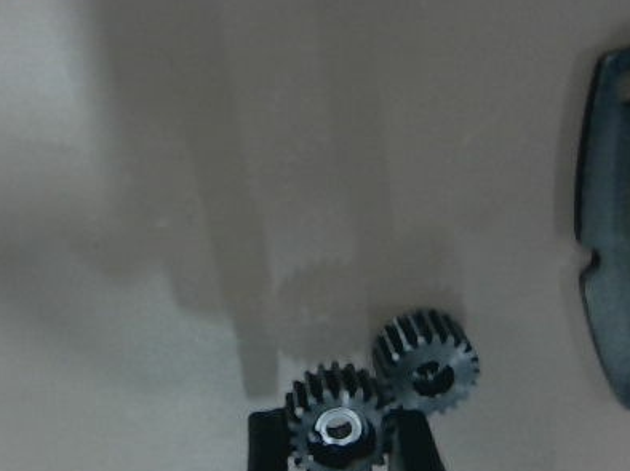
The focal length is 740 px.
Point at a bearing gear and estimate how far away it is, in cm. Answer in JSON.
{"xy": [426, 356], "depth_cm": 15.6}
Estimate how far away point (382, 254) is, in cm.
15.9
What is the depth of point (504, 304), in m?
0.167
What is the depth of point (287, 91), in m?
0.142
